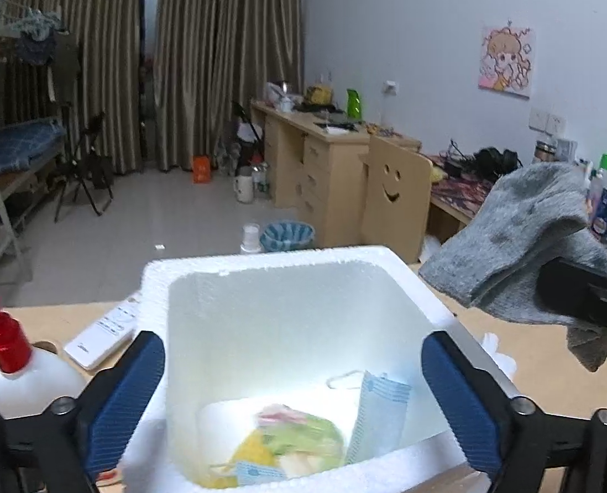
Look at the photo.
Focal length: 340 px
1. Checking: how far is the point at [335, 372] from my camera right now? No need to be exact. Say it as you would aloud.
twenty-eight centimetres
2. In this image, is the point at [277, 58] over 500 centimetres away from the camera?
nope
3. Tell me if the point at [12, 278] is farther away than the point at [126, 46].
nope
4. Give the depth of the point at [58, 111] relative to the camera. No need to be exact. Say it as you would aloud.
two hundred forty-two centimetres
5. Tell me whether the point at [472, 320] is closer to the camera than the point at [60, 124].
yep
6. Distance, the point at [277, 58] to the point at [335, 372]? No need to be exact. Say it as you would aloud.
three hundred fifty-one centimetres
